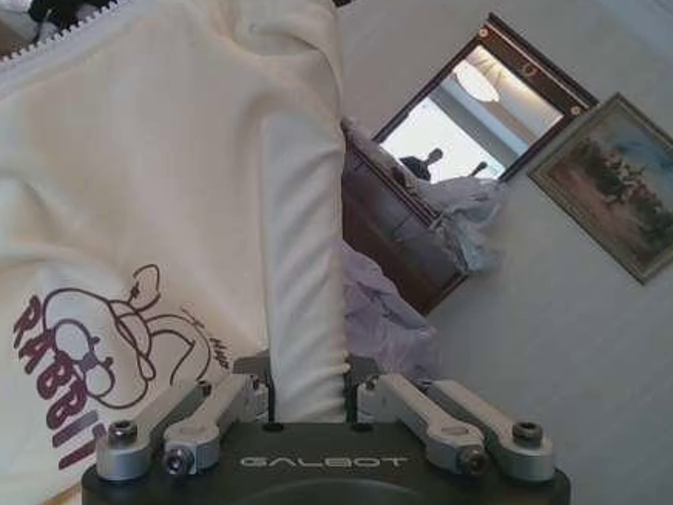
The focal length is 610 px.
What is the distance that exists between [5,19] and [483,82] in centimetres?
265.9

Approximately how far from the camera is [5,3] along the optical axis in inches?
131.88

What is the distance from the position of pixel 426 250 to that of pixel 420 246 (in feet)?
0.122

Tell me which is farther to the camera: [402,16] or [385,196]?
[402,16]

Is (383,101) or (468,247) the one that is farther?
(383,101)

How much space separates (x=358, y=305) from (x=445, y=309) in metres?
2.505

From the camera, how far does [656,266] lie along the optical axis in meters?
3.206

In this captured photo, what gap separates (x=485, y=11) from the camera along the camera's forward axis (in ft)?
11.294

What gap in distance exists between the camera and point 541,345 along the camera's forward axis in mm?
3330

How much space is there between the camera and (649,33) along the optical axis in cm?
325.3

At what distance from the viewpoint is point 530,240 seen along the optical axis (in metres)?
3.358

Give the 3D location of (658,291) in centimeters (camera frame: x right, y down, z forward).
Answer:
(160.7, 19.1, 320.9)

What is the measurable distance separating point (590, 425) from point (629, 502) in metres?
0.400

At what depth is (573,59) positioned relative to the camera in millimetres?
3331

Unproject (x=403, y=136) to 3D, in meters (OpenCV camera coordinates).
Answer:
(0.375, -0.658, 3.466)

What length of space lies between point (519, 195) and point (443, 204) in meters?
0.584

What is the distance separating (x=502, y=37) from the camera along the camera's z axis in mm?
3356

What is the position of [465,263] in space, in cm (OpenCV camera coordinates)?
(59.9, 4.9, 292.3)

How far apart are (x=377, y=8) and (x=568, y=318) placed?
81.01 inches

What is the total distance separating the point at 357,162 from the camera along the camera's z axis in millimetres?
3045
